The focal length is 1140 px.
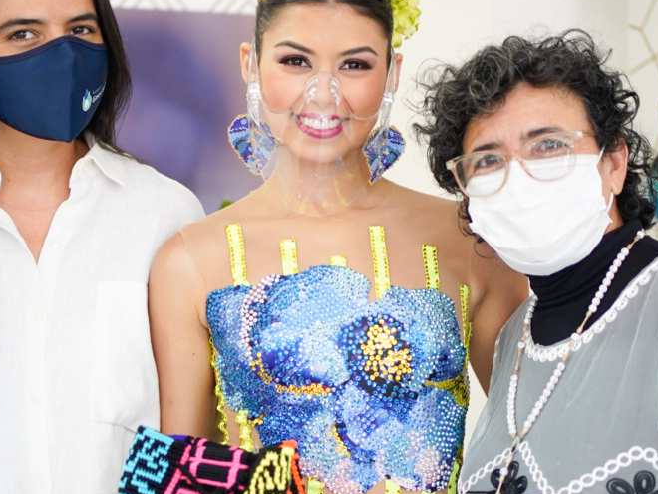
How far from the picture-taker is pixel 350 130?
170 centimetres

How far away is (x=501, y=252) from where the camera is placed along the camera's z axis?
1491mm

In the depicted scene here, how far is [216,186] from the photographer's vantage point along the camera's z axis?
3215mm

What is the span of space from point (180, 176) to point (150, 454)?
1719mm

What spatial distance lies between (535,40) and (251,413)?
660 millimetres

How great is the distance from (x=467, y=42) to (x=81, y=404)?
1.60 meters

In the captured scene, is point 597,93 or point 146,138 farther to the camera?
point 146,138

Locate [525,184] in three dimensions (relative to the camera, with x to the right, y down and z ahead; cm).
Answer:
(25, -8, 146)

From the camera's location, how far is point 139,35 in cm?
319

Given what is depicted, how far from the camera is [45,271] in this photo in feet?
5.40

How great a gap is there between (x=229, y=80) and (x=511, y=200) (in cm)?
190

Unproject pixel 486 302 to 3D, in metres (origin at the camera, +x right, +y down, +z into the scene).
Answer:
(0.25, 0.09, 1.79)

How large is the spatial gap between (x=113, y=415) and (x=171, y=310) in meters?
0.18

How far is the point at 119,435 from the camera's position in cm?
163

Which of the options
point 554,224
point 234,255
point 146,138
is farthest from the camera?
point 146,138

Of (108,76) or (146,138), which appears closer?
(108,76)

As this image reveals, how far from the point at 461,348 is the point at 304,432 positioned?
269 mm

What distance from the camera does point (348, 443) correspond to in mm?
1611

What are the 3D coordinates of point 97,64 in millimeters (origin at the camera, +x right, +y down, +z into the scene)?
(-345, -270, 1715)

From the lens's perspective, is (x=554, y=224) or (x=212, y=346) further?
(x=212, y=346)

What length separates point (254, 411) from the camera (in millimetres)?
1649

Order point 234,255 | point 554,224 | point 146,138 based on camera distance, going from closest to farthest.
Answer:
point 554,224 < point 234,255 < point 146,138

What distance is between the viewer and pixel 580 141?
1477mm
